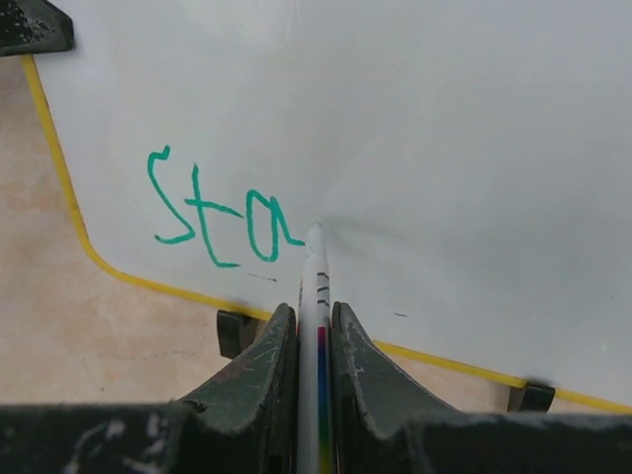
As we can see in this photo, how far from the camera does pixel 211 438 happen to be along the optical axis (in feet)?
0.114

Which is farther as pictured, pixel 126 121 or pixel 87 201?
pixel 87 201

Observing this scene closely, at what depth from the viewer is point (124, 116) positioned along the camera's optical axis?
0.212 meters

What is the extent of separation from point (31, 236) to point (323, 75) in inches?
9.41

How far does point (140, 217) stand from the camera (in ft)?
0.812

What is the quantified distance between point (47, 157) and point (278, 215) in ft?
0.663

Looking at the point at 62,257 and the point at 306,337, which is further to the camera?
the point at 62,257

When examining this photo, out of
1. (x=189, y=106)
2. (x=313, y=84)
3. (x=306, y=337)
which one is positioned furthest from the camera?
(x=189, y=106)

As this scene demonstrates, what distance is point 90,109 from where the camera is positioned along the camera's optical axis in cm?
21.6

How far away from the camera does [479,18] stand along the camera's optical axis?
5.87 inches

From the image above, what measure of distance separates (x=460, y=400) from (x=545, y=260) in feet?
0.342

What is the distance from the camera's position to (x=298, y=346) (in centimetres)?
11.0

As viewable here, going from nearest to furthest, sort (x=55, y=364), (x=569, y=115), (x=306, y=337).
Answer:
(x=306, y=337) → (x=569, y=115) → (x=55, y=364)

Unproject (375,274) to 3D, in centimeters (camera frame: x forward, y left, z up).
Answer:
(22.3, -2.8, -1.7)

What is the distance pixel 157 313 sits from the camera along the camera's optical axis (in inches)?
11.41

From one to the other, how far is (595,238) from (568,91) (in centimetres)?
6.0

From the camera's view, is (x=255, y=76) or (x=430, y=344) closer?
(x=255, y=76)

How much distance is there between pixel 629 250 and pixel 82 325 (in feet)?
0.948

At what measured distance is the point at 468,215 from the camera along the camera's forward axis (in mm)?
190

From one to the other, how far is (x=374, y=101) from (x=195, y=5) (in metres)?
0.073

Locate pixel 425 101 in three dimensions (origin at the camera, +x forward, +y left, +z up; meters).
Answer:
(0.170, -0.039, 0.048)

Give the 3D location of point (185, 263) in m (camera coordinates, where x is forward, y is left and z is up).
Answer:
(0.257, 0.069, -0.014)

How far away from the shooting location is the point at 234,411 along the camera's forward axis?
6.9cm
